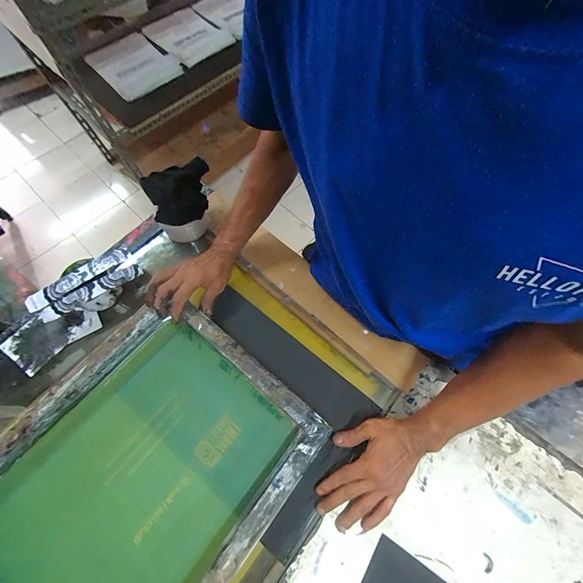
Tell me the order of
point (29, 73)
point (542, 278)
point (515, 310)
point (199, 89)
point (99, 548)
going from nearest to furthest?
point (542, 278), point (515, 310), point (99, 548), point (199, 89), point (29, 73)

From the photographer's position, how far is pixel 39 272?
130.4 cm

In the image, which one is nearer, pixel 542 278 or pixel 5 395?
pixel 542 278

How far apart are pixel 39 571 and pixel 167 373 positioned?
0.270 metres

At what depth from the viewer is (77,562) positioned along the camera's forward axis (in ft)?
1.204

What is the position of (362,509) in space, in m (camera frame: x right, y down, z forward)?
(0.098, 0.304, 0.399)

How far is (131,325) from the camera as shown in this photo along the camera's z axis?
1.496 feet

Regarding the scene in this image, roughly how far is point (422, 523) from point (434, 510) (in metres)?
0.025

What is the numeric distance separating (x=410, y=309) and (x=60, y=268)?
66.08 inches

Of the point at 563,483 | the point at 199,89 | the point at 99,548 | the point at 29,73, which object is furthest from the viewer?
the point at 29,73

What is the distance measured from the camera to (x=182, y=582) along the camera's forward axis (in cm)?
36.6

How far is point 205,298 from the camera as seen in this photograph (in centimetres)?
47.8

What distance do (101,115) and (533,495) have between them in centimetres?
155.2

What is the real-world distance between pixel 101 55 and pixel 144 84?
0.294 meters

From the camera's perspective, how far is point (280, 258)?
1.806 feet

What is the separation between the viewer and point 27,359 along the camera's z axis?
46.0 centimetres

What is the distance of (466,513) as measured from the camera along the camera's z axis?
413mm

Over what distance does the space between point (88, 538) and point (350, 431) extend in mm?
378

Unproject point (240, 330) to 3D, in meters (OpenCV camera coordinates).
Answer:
(-0.089, 0.067, 0.497)

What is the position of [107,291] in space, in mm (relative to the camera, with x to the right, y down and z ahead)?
(-304, 0, 474)

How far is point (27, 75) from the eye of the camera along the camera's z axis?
5.728 feet

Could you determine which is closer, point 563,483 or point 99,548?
point 99,548
